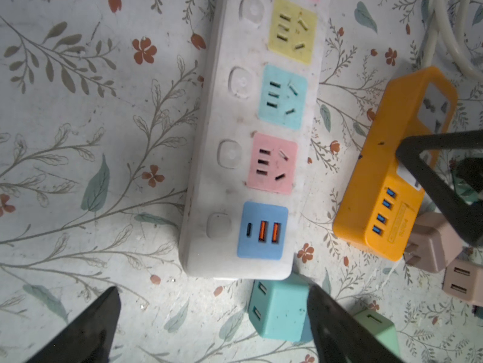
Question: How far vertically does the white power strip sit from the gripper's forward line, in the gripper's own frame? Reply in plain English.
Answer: Jog 1.6 centimetres up.

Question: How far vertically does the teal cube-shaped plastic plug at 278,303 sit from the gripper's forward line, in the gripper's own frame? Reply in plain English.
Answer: Jog 5.1 centimetres down.

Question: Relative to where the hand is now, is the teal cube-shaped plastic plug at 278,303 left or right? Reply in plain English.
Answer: It's right for the teal cube-shaped plastic plug at 278,303.

